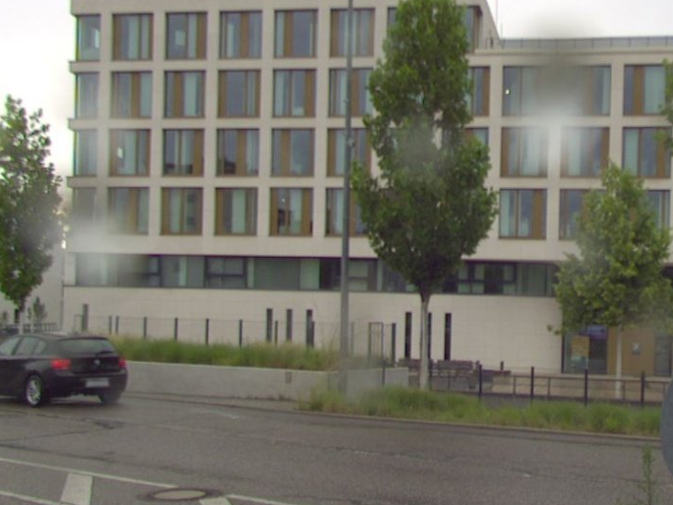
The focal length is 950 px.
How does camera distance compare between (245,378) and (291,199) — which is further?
(291,199)

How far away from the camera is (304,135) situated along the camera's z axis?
181 ft

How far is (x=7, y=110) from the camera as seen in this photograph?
27381 mm

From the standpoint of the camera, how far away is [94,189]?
57613mm

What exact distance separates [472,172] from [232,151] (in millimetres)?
44207

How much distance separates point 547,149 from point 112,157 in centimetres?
2514

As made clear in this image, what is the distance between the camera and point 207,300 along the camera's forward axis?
55.2 metres

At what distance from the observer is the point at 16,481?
1011 centimetres

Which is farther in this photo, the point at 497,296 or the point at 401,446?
the point at 497,296

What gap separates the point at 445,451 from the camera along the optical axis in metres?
12.1

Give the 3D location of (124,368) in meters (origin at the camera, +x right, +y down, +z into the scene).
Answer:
(-3.93, 2.16, 18.45)

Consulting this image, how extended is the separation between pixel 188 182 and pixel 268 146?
511 cm

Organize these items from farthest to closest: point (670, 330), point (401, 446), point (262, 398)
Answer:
point (670, 330) > point (262, 398) > point (401, 446)

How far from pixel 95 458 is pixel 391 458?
3631 mm

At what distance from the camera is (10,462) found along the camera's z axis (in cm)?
1163

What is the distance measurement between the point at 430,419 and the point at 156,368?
8.17m

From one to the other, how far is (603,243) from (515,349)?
2447 centimetres

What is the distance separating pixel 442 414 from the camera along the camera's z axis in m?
16.9

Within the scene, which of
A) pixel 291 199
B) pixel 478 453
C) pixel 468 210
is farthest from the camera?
pixel 291 199

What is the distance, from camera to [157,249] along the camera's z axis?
185 feet

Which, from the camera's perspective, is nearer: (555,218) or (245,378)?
(245,378)

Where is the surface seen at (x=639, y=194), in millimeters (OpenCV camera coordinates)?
(9141, -1729, 28037)

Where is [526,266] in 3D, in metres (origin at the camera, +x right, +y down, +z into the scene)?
(10.72, 0.74, 52.69)
